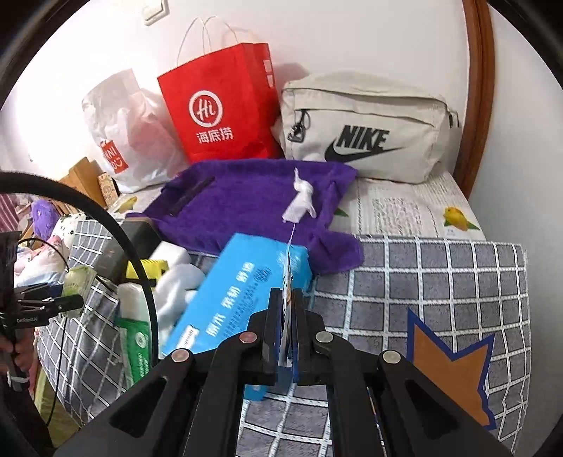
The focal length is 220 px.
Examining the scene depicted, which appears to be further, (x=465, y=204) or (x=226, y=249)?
(x=465, y=204)

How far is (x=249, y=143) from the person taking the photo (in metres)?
0.408

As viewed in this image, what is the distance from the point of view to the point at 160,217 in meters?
0.370

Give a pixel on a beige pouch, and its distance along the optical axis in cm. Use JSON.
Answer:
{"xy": [362, 130], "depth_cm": 32.1}

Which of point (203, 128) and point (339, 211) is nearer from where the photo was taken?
point (339, 211)

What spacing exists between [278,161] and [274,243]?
0.232 metres

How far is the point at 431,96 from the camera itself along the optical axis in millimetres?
262

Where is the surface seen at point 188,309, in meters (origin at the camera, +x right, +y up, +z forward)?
(-0.092, -0.066, 0.182)

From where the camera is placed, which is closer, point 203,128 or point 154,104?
point 203,128

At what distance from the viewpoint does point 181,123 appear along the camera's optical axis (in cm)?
40.5

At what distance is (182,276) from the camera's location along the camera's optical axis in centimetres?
20.9

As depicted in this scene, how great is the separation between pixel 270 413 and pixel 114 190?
102.4 centimetres

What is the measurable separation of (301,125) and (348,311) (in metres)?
0.321

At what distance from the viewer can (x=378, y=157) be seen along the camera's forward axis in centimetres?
33.9

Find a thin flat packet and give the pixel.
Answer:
(287, 281)

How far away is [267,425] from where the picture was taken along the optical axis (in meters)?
0.142

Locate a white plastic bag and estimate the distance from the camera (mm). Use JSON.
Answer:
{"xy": [130, 130], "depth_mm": 356}

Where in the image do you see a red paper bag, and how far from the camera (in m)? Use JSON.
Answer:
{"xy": [218, 109], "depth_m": 0.362}

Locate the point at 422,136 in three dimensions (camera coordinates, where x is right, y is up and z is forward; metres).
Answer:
(0.245, 0.185, 0.299)

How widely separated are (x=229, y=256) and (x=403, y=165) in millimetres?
333

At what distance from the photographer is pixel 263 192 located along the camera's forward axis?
38.0 cm
